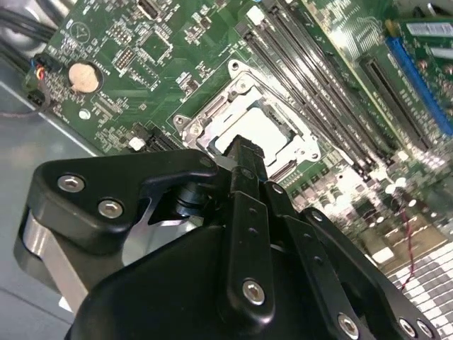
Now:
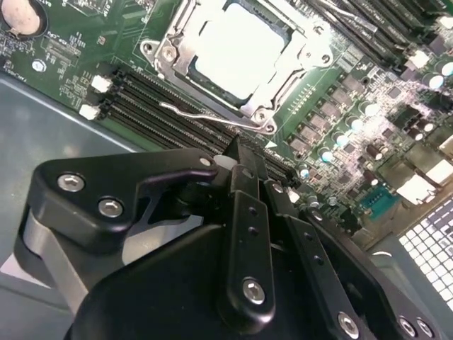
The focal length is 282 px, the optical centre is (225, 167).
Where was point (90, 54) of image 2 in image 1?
[130, 115]
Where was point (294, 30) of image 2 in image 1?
[296, 134]
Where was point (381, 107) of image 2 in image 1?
[349, 196]
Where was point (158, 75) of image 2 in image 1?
[183, 142]
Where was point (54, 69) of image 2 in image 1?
[96, 119]
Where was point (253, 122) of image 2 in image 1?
hidden
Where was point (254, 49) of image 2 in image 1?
[263, 141]
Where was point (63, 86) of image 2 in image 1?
[99, 133]
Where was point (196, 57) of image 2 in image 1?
[217, 137]
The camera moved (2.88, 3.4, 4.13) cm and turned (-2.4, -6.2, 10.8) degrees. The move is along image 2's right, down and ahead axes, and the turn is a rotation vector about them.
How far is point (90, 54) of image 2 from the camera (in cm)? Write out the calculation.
In image 1: (130, 115)
Lens distortion: small
With the camera's turn undone = (130, 115) rotated by (2.4, 6.2, -10.8) degrees = (153, 120)
Parallax in y = 120 - 54 = 66 px
Pixels from centre = 120 - 167 = -47 px
Depth = (focal length × move down - pixels from centre × move ahead) / parallax = (282 × 3.4 - (-47) × 4.13) / 66 = (958.8 - (-194.11)) / 66 = 1152.91 / 66 = 17.5 cm
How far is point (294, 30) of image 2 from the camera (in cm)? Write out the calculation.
In image 1: (296, 134)
Lens distortion: small
With the camera's turn undone = (296, 134) rotated by (2.4, 6.2, -10.8) degrees = (321, 105)
Parallax in y = 105 - 30 = 75 px
Pixels from centre = 105 - 167 = -62 px
Depth = (focal length × move down - pixels from centre × move ahead) / parallax = (282 × 3.4 - (-62) × 4.13) / 75 = (958.8 - (-256.06)) / 75 = 1214.86 / 75 = 16.2 cm
